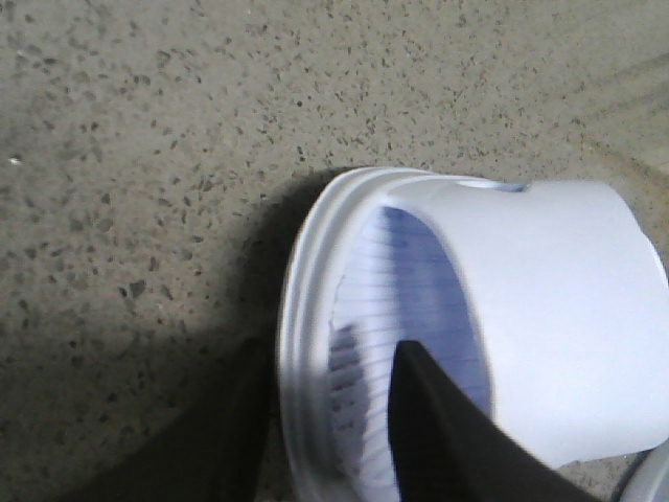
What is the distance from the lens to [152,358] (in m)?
0.117

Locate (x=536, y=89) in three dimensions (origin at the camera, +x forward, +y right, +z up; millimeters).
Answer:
(272, 105, 74)

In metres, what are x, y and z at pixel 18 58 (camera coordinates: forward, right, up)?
(0.110, -0.067, 0.036)

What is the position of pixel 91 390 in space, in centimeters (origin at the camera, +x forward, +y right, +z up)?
(10.8, -5.1, -3.3)

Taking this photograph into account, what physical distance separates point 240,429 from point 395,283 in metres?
0.069

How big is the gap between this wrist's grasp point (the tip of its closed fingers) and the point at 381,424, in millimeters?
18

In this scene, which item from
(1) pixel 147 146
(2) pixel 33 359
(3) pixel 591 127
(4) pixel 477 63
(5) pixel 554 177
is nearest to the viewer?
(2) pixel 33 359

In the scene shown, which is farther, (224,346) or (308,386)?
(224,346)

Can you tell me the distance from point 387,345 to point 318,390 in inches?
1.30

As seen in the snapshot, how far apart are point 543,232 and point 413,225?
0.040 meters

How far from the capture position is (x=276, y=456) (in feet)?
0.438

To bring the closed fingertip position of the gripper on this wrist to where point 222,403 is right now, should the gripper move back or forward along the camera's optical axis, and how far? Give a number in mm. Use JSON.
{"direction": "back", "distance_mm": 33}

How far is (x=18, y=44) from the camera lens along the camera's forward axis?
4.35 inches

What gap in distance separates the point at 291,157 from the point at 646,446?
13.7 centimetres

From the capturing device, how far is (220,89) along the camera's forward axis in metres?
0.142

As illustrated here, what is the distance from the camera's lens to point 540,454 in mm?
126

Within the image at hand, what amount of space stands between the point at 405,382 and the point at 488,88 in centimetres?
17.6

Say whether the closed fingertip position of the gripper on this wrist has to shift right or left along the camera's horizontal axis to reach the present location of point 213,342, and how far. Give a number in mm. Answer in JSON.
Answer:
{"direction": "left", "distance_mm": 30}

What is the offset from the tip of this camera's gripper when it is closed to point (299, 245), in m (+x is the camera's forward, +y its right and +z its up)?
(0.005, -0.008, 0.029)

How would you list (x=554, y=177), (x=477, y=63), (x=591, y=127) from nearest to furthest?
(x=477, y=63) < (x=554, y=177) < (x=591, y=127)

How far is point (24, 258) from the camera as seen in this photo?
10.4 cm

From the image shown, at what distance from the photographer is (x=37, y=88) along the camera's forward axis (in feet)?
0.366

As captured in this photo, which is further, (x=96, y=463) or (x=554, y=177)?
(x=554, y=177)

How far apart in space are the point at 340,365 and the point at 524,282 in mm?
55

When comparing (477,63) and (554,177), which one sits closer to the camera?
(477,63)

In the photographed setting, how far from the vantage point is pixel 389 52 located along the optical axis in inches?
7.64

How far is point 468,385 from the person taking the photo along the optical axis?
126 mm
